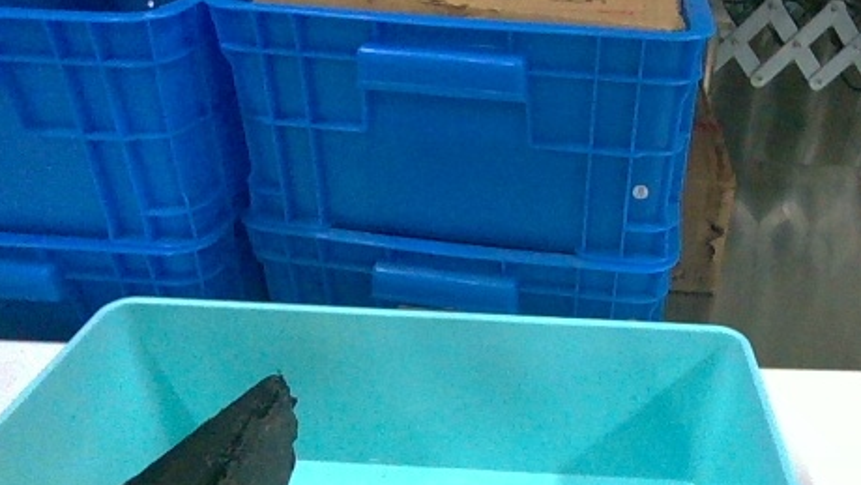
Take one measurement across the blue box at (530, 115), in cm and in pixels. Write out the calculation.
Actual span ≈ 30.3 cm
Edge pixels: (247, 147), (695, 97)
Span in the image = √((695 - 247)² + (147 - 97)²) = 451 px
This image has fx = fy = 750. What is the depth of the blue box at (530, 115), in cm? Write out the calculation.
Distance = focal length · actual span / span in the image = 750 · 30.3 / 451 = 50.4 cm
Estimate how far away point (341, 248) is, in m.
0.54
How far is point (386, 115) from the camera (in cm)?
48.6
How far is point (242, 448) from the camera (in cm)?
8.3
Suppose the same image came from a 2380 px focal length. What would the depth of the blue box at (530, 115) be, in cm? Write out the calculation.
Distance = focal length · actual span / span in the image = 2380 · 30.3 / 451 = 159.9 cm
